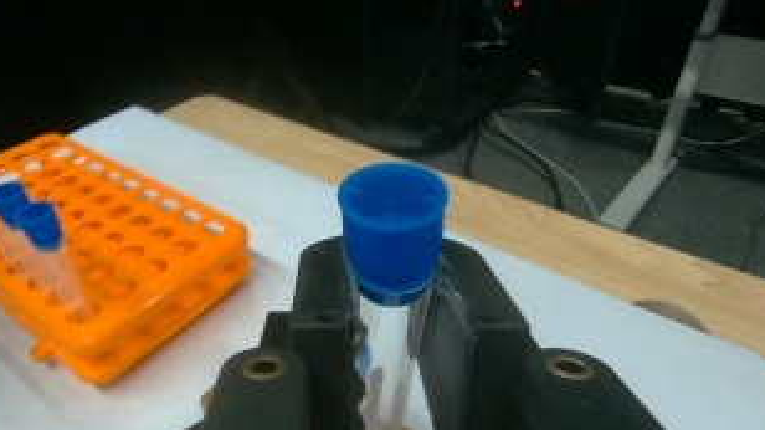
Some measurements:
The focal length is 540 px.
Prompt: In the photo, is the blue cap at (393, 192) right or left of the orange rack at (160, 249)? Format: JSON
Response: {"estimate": "right"}

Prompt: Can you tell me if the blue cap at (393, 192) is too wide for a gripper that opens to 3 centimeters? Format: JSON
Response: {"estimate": false}

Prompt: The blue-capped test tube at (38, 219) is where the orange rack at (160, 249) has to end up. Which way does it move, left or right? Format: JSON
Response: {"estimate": "left"}

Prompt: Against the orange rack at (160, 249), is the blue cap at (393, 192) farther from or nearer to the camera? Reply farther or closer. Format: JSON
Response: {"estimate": "closer"}

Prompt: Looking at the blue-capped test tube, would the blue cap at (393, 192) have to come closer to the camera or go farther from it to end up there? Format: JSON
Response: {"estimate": "farther"}

